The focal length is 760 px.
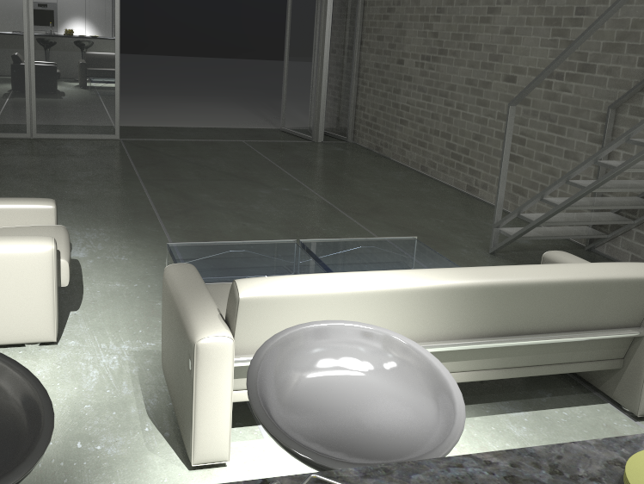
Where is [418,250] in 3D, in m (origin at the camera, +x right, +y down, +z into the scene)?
(0.60, 0.05, 4.82)

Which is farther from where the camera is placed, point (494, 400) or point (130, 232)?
point (130, 232)

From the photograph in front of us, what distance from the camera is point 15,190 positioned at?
6.70 meters

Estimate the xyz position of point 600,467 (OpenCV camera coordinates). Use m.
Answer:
(0.41, 0.33, 1.16)

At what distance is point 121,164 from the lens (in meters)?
8.20

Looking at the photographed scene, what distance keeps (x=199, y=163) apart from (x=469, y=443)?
19.7 feet

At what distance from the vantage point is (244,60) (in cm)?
3038

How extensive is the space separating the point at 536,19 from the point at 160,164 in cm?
416

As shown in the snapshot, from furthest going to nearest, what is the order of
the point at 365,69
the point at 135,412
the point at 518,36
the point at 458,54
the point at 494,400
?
the point at 365,69 > the point at 458,54 > the point at 518,36 > the point at 494,400 > the point at 135,412

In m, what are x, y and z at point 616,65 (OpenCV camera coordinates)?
(2.20, -1.32, 5.77)

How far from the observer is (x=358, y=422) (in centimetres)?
159

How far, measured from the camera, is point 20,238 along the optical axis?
11.5ft

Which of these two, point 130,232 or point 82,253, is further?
point 130,232

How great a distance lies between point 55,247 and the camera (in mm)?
3548

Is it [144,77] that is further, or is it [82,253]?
[144,77]

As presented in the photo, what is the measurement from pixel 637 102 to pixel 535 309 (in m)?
3.14

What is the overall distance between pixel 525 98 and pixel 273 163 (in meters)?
3.11

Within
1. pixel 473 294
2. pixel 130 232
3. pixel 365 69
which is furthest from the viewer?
pixel 365 69

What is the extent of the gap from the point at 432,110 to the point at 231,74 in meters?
14.8

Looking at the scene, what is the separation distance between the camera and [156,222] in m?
6.00

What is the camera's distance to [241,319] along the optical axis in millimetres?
2674

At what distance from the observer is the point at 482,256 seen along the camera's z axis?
225 inches

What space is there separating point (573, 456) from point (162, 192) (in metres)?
6.17
